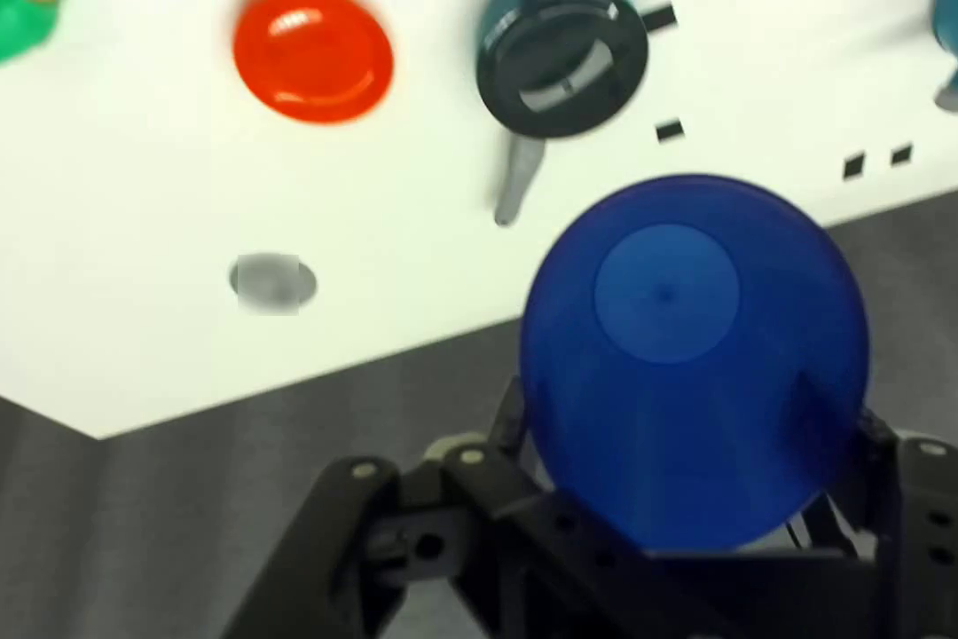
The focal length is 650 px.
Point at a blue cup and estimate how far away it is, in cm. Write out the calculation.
Position in the image: (697, 331)
Endpoints: (520, 362), (867, 362)
Span in pixels = 867 - 520 = 347 px
Physical span ≈ 7.4 cm
Depth = focal length · physical span / span in pixels = 650 · 7.4 / 347 = 13.9 cm
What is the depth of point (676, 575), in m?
0.089
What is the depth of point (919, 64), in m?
0.516
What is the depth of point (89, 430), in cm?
80.0
